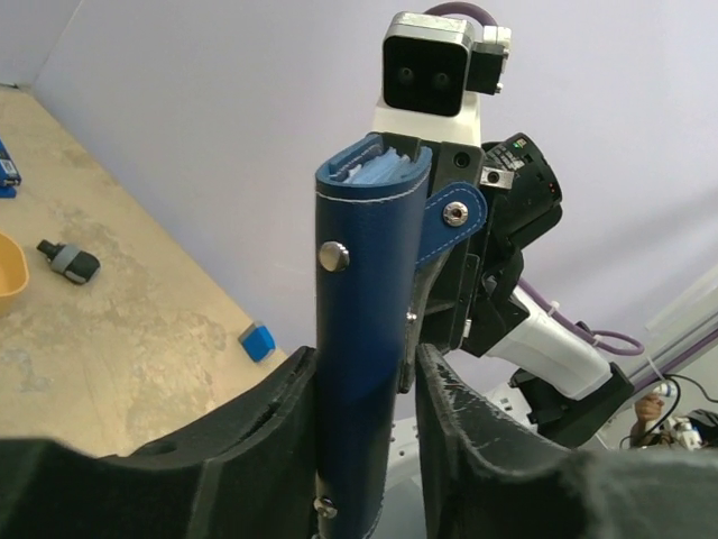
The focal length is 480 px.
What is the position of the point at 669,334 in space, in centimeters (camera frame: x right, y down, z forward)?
(45.0, 9.4, 66.2)

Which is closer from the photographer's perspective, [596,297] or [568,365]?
[568,365]

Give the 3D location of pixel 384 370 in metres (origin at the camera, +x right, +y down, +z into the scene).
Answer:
(0.006, 0.024, 0.115)

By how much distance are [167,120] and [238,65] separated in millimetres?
155

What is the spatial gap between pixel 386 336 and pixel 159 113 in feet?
2.707

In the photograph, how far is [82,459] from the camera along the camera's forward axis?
0.037m

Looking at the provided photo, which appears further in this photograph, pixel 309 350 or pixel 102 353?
pixel 102 353

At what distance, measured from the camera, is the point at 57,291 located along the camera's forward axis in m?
0.597

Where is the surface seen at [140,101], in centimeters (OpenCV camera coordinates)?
(-35.8, -27.6, 82.1)

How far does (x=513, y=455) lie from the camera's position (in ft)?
0.220

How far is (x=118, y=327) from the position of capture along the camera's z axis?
24.48 inches

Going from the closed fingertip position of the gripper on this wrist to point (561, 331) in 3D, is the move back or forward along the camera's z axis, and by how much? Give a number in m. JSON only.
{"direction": "forward", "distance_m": 0.273}

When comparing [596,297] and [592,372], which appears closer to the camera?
[592,372]

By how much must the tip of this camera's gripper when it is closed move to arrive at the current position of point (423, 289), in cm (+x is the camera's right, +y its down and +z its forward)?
(2.2, -1.9, 4.0)

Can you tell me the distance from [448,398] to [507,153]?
0.247 meters

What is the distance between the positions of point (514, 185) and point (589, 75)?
47.4 cm

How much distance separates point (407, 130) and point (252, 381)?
56.0 centimetres

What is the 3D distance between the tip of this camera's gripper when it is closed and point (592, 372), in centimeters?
39.0

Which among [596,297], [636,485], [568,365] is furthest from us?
[596,297]

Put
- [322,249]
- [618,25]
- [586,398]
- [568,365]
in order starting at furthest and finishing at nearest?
[618,25]
[586,398]
[568,365]
[322,249]

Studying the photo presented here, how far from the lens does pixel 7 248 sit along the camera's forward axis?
54.7cm

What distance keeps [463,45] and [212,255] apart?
2.278 feet

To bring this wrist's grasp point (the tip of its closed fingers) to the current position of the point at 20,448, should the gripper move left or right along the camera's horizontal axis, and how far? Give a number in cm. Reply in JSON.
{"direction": "left", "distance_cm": 2.6}

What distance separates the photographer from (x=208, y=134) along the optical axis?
80.0 centimetres

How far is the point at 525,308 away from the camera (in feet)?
1.214

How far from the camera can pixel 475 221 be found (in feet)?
0.619

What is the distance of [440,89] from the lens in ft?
0.783
